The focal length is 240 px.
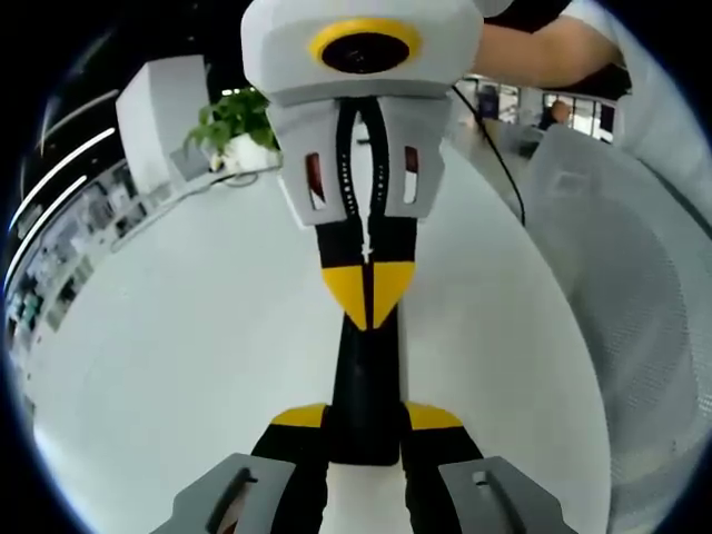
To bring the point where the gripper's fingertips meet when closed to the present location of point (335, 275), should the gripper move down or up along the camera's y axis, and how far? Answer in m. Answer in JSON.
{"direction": "up", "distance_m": 0.056}

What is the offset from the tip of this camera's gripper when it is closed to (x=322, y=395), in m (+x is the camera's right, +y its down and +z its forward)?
(-0.026, 0.018, 0.011)

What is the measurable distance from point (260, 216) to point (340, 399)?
12.63 inches

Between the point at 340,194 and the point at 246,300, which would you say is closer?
the point at 340,194

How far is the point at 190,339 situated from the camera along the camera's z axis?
17.3cm

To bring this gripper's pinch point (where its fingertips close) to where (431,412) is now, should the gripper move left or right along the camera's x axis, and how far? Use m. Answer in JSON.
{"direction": "right", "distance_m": 0.029}

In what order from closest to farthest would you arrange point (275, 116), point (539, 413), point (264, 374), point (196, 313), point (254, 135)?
point (275, 116) → point (539, 413) → point (264, 374) → point (196, 313) → point (254, 135)

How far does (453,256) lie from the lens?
0.721 ft

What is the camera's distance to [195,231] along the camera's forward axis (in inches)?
13.81

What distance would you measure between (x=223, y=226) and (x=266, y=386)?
31.7cm

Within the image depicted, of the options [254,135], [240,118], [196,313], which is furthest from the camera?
[254,135]

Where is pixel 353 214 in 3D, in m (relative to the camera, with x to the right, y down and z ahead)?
(-0.007, -0.034, 0.110)

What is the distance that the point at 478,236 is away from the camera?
0.796 ft

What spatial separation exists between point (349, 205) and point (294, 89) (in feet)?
0.204

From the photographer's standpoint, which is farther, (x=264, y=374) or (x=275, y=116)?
(x=264, y=374)

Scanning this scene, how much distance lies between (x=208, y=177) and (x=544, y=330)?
1.174m

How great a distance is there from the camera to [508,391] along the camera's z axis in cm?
12.1

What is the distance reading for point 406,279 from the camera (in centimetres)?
12.4

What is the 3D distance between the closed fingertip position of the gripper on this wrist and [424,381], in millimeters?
41

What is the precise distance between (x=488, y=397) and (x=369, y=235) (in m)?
0.120

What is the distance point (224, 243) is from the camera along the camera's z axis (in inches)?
11.55

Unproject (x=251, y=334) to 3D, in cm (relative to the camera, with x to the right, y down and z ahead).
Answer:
(-9.5, 3.9, 17.4)

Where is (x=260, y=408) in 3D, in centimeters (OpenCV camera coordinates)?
(-7.0, 8.1, 12.9)

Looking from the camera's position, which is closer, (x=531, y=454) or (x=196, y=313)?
(x=531, y=454)

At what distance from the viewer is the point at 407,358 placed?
0.149m

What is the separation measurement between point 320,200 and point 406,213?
0.042 meters

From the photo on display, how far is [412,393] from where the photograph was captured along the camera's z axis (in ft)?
0.433
